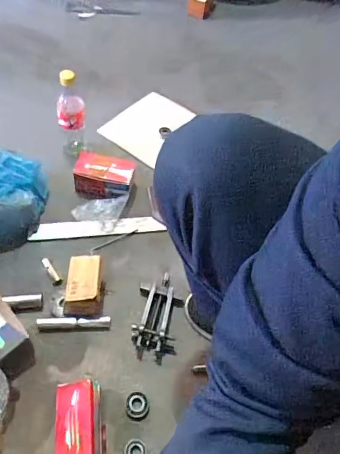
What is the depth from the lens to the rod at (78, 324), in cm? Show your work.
Opposite edges: (35, 325), (111, 322)
True size parallel to the image plane ~ 13.6 cm
Apparent size = sqrt((111 - 35)**2 + (325 - 322)**2) = 76 px
Focal length ~ 380 px
Distance = focal length * true size / apparent size = 380 * 13.6 / 76 = 68.0 cm
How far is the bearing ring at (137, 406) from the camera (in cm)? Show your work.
Opposite edges: (137, 391), (137, 421)
True size parallel to the image plane ~ 4.8 cm
Apparent size = 421 - 391 = 30 px
Distance = focal length * true size / apparent size = 380 * 4.8 / 30 = 60.8 cm
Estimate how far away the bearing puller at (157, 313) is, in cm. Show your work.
Opposite edges: (168, 273), (155, 362)
True size parallel to the image plane ~ 16.5 cm
Apparent size = sqrt((168 - 155)**2 + (362 - 273)**2) = 90 px
Distance = focal length * true size / apparent size = 380 * 16.5 / 90 = 69.7 cm
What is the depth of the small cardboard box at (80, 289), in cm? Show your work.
Opposite edges: (83, 255), (83, 316)
True size parallel to the image plane ~ 11.3 cm
Apparent size = 316 - 255 = 61 px
Distance = focal length * true size / apparent size = 380 * 11.3 / 61 = 70.4 cm
